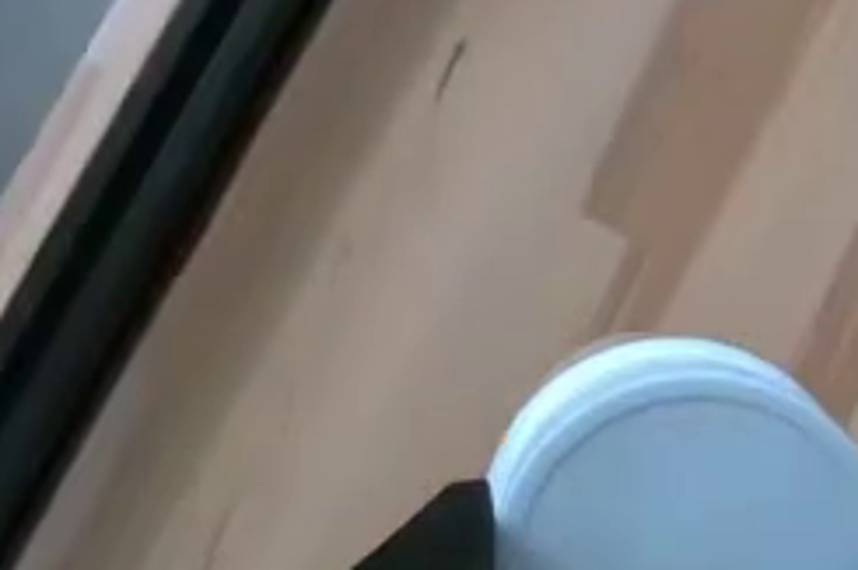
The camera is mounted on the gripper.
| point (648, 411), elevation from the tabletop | 14 cm |
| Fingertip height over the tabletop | 13 cm |
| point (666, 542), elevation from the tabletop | 14 cm |
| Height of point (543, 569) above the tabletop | 14 cm |
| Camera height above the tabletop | 24 cm |
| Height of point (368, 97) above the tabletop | 0 cm |
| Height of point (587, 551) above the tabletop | 14 cm |
